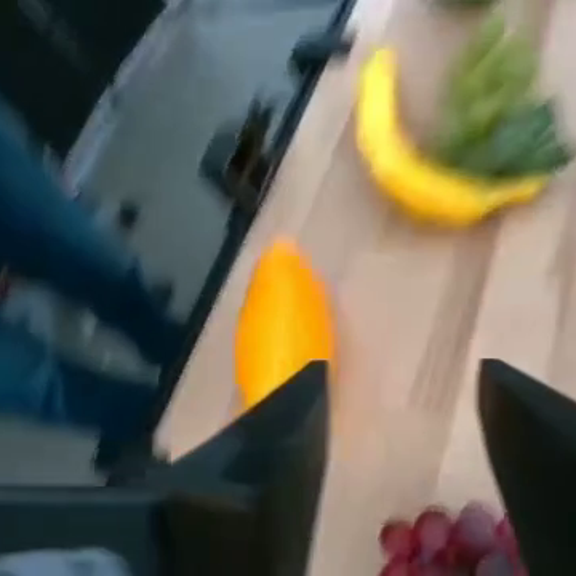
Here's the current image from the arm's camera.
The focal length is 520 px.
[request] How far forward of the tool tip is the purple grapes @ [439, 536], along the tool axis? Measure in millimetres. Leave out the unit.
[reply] 79
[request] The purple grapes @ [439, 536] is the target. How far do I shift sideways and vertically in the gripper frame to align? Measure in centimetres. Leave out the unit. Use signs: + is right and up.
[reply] 2.7, -12.5
